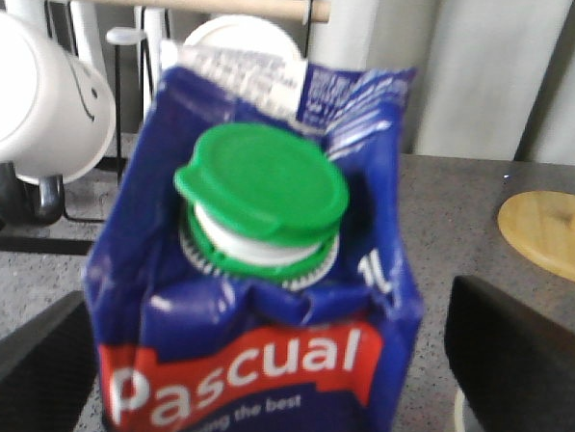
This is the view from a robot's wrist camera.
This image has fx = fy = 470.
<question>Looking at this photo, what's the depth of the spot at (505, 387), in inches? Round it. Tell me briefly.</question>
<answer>About 4 inches from the camera.</answer>
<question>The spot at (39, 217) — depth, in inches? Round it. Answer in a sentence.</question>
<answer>I'd estimate 11 inches.</answer>
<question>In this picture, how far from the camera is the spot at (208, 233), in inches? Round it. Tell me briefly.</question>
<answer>Depth: 3 inches.</answer>
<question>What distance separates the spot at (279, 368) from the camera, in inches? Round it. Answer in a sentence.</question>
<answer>Its depth is about 3 inches.</answer>
